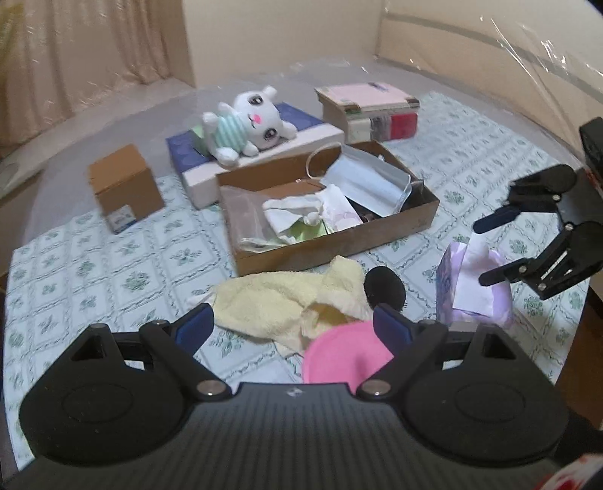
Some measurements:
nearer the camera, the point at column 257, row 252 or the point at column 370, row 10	the point at column 257, row 252
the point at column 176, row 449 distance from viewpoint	3.8 cm
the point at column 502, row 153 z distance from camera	66.3 cm
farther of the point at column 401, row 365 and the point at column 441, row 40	the point at column 441, row 40
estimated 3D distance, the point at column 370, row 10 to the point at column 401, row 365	196.0 cm
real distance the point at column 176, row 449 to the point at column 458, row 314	32.2 cm
